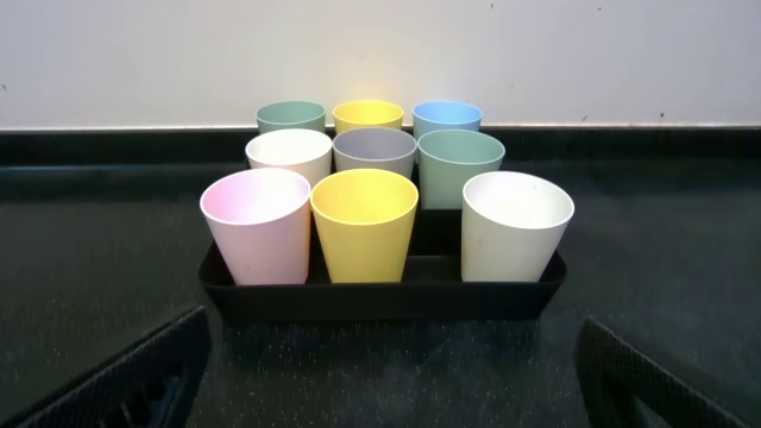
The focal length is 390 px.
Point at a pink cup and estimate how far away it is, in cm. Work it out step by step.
Position in the image: (255, 202)
Opposite edges: (255, 170), (255, 284)
Span in the image = 284 - 170 = 114 px
Real span ≈ 8.7 cm
Distance from the camera = focal length × real span / span in the image = 390 × 8.7 / 114 = 29.8 cm
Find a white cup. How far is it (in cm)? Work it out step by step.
Position in the image: (516, 206)
Opposite edges: (517, 172), (517, 281)
Span in the image = 281 - 172 = 109 px
Real span ≈ 7.8 cm
Distance from the camera = focal length × real span / span in the image = 390 × 7.8 / 109 = 27.9 cm
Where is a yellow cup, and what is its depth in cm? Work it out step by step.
Position in the image: (363, 197)
Opposite edges: (364, 169), (364, 282)
Span in the image = 282 - 169 = 113 px
Real span ≈ 8.6 cm
Distance from the camera = focal length × real span / span in the image = 390 × 8.6 / 113 = 29.7 cm
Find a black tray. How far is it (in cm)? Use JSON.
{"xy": [432, 296], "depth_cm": 27.0}
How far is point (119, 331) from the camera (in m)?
0.28
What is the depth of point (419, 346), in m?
0.27
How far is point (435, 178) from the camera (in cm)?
33.0
